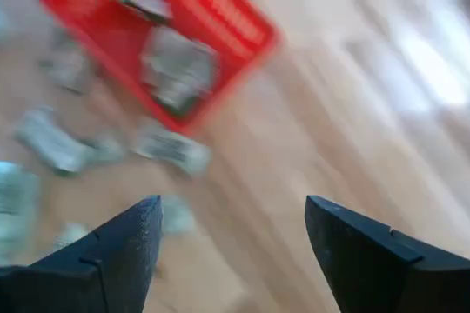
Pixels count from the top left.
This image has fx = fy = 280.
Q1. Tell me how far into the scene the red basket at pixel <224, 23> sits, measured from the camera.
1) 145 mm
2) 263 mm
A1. 2

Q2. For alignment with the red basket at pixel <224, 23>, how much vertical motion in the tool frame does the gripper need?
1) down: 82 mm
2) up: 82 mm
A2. 2

